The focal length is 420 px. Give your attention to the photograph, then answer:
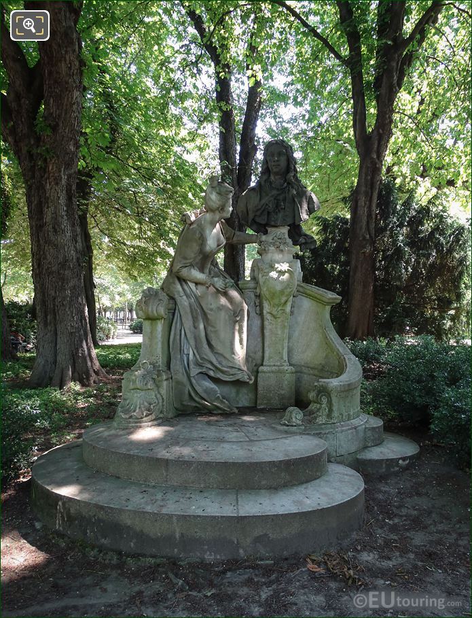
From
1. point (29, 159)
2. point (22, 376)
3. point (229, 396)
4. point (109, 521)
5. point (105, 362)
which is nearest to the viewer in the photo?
point (109, 521)

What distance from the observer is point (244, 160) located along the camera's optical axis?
1173 centimetres

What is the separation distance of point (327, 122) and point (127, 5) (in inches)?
248

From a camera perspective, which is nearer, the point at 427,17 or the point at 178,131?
the point at 427,17

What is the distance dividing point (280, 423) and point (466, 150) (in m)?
10.8

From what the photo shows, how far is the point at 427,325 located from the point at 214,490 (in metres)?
9.77

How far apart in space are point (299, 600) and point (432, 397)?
4.00 meters

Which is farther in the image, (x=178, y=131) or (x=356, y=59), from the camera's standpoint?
(x=178, y=131)

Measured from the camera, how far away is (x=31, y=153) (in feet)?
27.0

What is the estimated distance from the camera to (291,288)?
16.5ft

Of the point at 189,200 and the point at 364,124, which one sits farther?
the point at 189,200

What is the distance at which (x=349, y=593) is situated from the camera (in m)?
2.59

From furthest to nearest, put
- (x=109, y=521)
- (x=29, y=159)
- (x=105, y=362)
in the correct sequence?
(x=105, y=362) > (x=29, y=159) > (x=109, y=521)

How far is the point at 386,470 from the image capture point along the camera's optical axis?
4.41m

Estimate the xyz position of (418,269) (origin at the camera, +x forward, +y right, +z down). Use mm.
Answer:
(11516, 5020, -1082)

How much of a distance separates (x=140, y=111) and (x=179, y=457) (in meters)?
10.7

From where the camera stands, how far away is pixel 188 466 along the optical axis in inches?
130

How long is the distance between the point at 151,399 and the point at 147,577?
70.9 inches

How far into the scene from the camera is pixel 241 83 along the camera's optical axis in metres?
13.7

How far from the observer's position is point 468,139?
11469 millimetres

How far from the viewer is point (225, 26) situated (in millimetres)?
9875

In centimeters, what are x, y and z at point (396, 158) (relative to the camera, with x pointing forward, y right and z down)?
(1253, 481, -449)

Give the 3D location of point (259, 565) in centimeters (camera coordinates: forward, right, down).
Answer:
(287, 16, 175)
